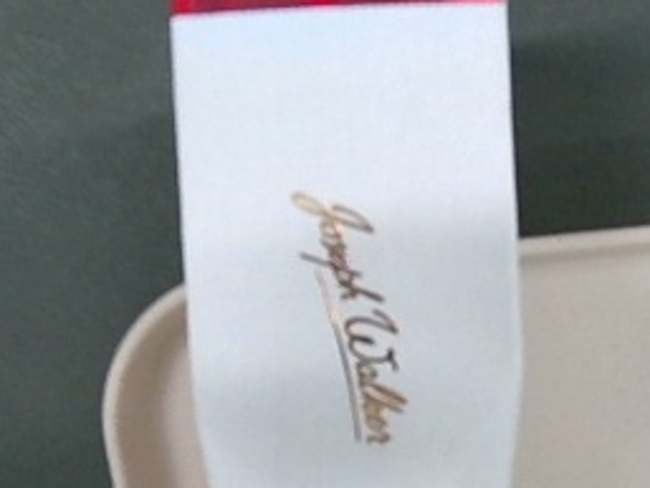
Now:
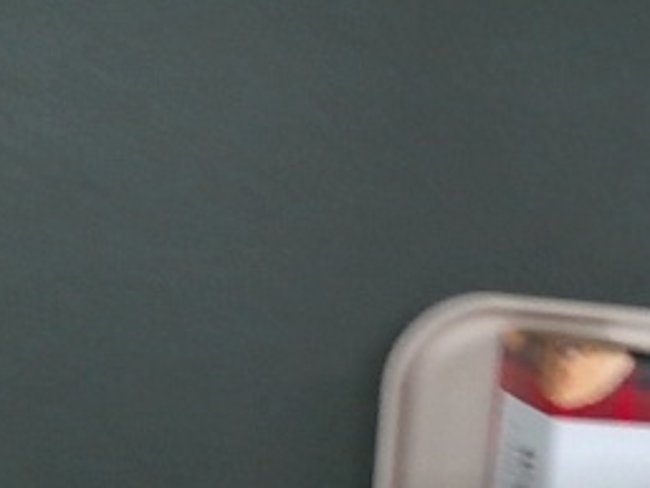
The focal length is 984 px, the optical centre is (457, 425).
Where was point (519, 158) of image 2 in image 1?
hidden
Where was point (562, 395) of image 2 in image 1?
moved
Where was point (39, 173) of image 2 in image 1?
out of view
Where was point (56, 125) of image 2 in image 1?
out of view
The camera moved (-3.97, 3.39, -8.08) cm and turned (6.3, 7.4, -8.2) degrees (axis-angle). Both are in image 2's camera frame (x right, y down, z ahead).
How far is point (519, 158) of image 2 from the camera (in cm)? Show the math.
In image 1: hidden, so can't triangulate
Depth ≈ 30.0 cm
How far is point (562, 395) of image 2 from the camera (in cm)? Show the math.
In image 1: it moved, so can't triangulate
Depth ≈ 23.0 cm
